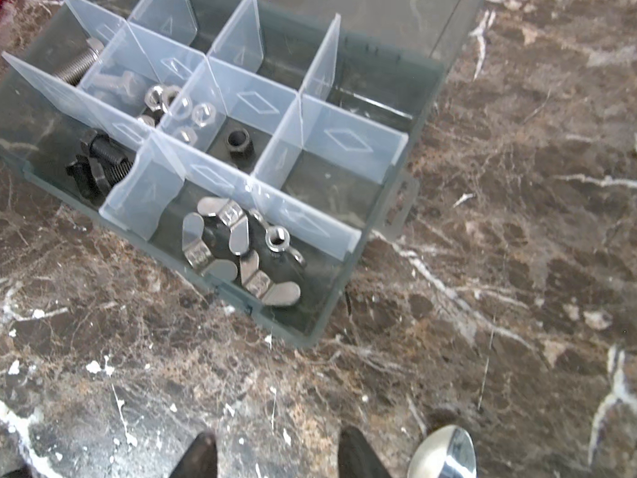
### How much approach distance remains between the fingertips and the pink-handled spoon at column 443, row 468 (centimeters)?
4.5 cm

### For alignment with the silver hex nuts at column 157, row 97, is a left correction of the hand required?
yes

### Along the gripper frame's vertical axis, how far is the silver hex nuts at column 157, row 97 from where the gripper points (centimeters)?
9.3 cm up

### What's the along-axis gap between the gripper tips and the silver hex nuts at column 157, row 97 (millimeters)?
243 mm

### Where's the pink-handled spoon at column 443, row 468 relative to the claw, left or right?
right

